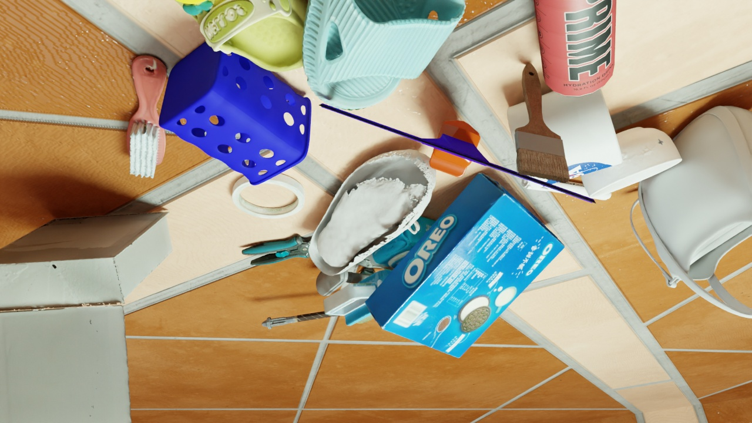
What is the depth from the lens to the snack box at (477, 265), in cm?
75.2
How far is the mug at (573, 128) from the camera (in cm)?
57.1
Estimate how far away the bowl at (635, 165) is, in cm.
61.5
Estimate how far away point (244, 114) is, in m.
0.472
